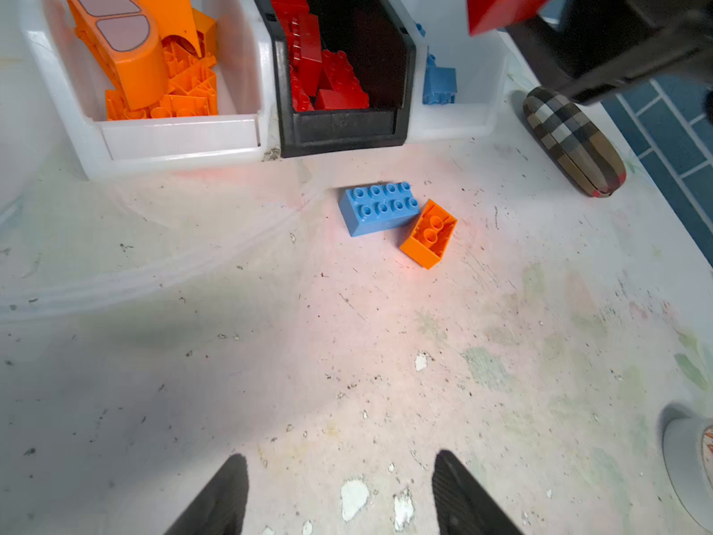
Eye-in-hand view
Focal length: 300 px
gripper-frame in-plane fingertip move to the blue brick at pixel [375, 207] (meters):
0.029 right, 0.031 up
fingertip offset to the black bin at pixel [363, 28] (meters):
0.021 right, 0.160 up, 0.277 forward
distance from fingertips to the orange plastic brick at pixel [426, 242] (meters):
0.192
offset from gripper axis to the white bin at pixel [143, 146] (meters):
0.120 left, 0.077 up
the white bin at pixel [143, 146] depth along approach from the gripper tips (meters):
0.137
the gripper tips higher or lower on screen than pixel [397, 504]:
higher
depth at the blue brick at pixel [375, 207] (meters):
0.247
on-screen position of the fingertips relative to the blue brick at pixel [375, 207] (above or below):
below
